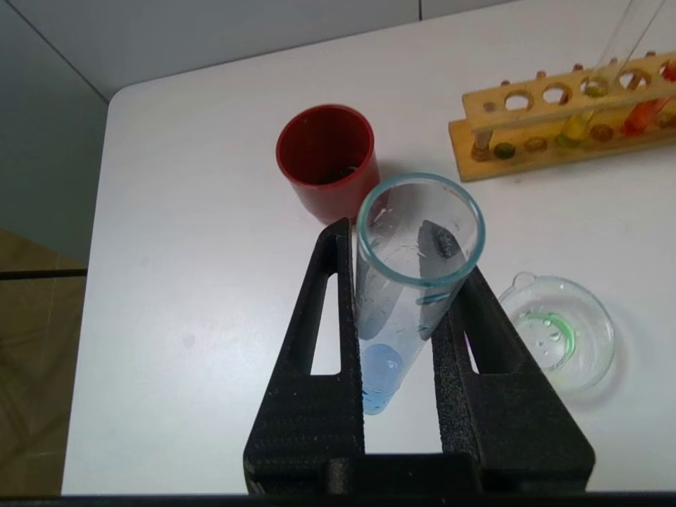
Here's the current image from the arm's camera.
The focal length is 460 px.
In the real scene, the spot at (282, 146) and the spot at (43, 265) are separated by 1.45 m, point to point.
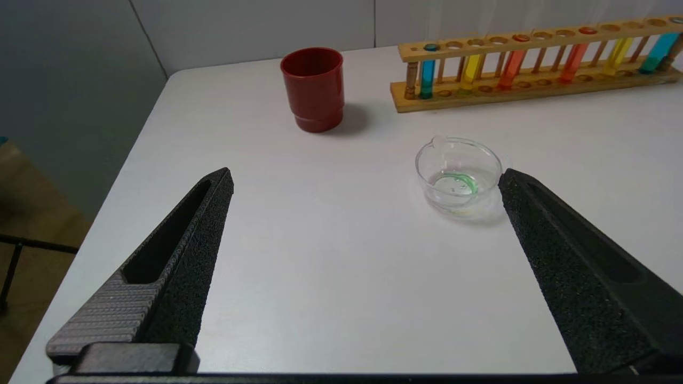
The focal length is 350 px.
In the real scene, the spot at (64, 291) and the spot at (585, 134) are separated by 0.63 m, point to point.
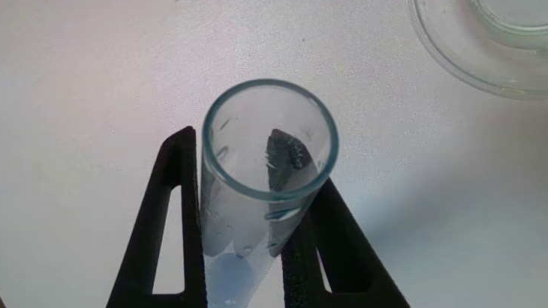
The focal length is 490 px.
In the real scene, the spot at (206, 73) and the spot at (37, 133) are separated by 0.14 m, point to point.
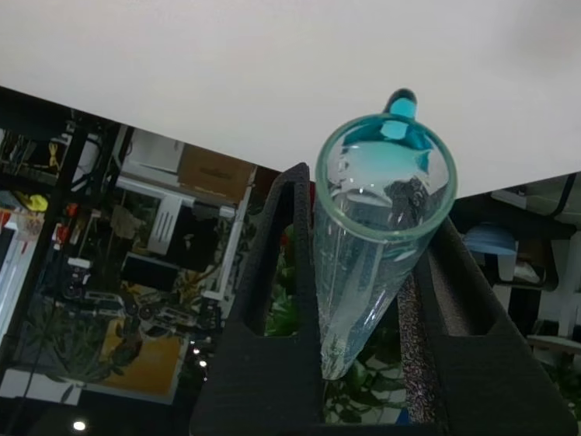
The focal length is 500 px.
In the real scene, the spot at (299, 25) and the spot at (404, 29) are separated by 0.05 m, point to point.
